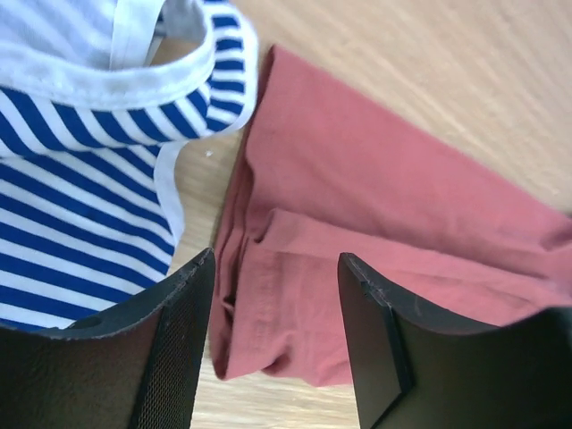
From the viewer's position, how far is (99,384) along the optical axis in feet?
0.18

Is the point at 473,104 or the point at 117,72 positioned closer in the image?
the point at 117,72

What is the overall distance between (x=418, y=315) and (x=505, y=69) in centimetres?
35.0

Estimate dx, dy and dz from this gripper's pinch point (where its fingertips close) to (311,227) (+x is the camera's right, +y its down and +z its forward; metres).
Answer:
(0.018, -0.012, 0.061)

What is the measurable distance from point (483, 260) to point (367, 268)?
11.28 inches

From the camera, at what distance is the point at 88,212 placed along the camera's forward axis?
135 mm

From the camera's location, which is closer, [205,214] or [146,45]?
[146,45]

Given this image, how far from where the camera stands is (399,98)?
275 mm

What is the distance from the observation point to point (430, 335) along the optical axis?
0.198 ft

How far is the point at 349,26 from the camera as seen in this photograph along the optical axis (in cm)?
24.5

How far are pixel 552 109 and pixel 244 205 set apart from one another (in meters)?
0.37

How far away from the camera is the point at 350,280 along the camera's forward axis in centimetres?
12.4

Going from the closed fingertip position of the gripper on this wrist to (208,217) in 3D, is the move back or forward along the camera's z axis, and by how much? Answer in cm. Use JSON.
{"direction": "forward", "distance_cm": 6.7}

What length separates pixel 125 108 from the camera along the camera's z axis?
0.356ft

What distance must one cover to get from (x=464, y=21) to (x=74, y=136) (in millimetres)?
323

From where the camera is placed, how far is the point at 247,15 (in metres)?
0.21

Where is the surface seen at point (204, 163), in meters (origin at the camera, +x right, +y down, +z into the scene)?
(-0.050, -0.032, 0.211)

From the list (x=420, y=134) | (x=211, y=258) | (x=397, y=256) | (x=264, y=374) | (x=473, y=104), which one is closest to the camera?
(x=211, y=258)

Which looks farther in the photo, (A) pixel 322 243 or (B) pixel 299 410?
(B) pixel 299 410

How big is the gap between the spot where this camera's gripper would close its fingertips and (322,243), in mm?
74

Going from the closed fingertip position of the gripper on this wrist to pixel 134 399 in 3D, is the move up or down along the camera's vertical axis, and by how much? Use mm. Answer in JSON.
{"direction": "down", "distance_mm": 17}

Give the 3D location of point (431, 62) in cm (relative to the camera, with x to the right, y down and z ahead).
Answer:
(11.9, -12.7, 28.7)

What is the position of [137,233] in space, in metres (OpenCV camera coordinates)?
(-0.065, 0.007, 0.151)

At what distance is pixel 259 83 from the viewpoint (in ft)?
0.72

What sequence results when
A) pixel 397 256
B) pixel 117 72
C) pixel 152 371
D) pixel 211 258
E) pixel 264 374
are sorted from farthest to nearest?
pixel 397 256
pixel 264 374
pixel 211 258
pixel 117 72
pixel 152 371

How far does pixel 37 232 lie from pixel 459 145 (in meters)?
0.32

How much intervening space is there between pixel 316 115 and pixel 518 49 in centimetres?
24.6
